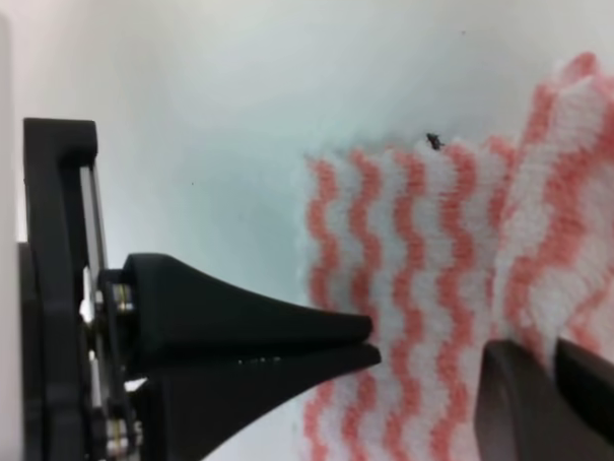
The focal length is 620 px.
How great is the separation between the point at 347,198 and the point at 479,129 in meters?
0.047

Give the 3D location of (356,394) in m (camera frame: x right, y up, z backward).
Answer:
(0.016, -0.054, -0.204)

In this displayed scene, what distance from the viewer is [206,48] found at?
0.249 m

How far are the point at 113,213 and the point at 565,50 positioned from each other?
0.600 feet

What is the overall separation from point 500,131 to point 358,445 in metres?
0.110

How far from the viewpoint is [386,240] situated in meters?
0.203

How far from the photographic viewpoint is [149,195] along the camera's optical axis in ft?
0.844

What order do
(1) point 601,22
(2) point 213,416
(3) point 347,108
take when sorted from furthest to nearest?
(3) point 347,108 > (1) point 601,22 > (2) point 213,416

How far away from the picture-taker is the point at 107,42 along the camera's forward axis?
0.273m

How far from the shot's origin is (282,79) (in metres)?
0.231

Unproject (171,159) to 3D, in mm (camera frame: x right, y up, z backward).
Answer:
(-56, 29, -254)

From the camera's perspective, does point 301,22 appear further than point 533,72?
Yes

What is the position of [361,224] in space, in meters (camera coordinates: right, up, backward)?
(0.018, 0.002, -0.208)

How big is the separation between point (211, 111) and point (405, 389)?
13.0 cm

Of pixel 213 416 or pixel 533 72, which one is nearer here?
pixel 213 416

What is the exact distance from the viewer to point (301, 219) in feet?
0.726

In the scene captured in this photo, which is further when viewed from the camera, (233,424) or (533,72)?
(533,72)

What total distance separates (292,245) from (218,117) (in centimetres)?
6.1

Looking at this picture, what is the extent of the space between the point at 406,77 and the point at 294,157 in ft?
0.158

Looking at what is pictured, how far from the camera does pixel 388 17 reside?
213 millimetres

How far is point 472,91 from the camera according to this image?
7.65 inches

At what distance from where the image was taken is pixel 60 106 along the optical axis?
11.13 inches

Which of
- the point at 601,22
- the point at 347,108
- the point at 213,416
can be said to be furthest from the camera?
the point at 347,108
